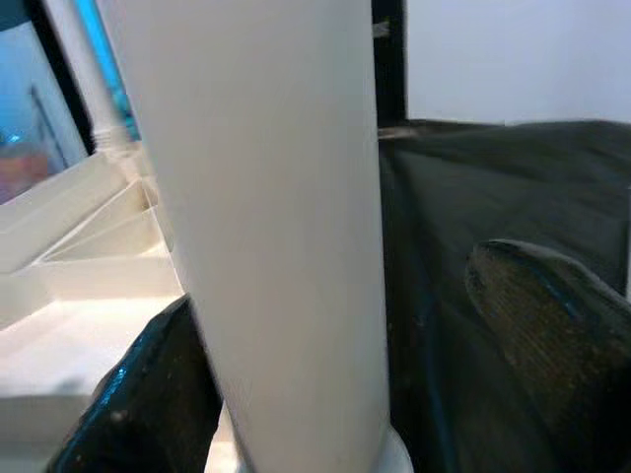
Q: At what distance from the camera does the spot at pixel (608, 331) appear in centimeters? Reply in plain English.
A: Looking through the camera, the spot at pixel (608, 331) is about 6.0 cm away.
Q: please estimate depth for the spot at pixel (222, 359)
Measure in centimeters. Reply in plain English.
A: The distance between the lens and the spot at pixel (222, 359) is 7.1 cm.
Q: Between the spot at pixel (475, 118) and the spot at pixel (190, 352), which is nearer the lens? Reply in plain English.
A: Of the spot at pixel (190, 352) and the spot at pixel (475, 118), the shallower in depth is the spot at pixel (190, 352).
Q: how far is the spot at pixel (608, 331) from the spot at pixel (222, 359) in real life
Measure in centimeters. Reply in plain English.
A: The real-world distance between the spot at pixel (222, 359) and the spot at pixel (608, 331) is approximately 6.2 cm.
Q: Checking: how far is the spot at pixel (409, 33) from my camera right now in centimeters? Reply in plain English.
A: The spot at pixel (409, 33) has a depth from the camera of 57.7 cm.
